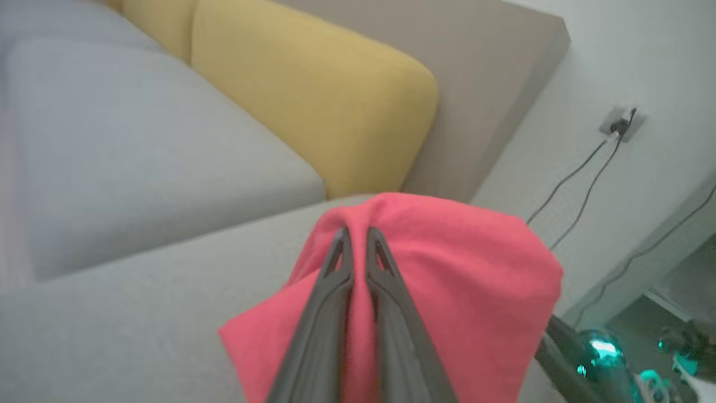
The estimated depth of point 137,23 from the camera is 54.2 in.
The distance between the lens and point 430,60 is 33.2 in.
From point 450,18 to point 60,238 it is 39.9 in.
